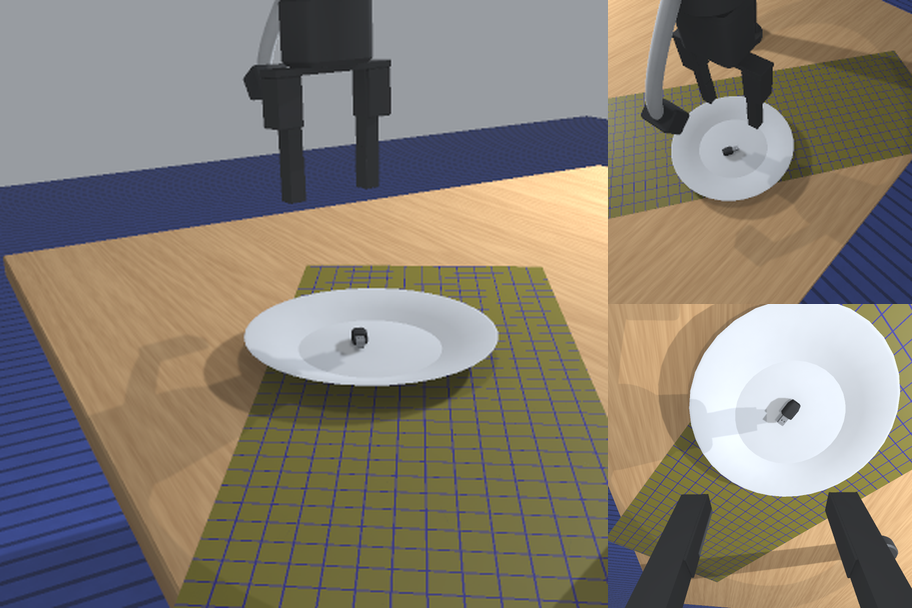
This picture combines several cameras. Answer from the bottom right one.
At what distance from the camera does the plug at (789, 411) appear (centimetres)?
22.2
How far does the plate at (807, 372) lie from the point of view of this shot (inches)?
8.2
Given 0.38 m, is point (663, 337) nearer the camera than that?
Yes
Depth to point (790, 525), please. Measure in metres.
0.366
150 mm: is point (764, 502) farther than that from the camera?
Yes
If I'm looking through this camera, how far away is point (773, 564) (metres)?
0.451
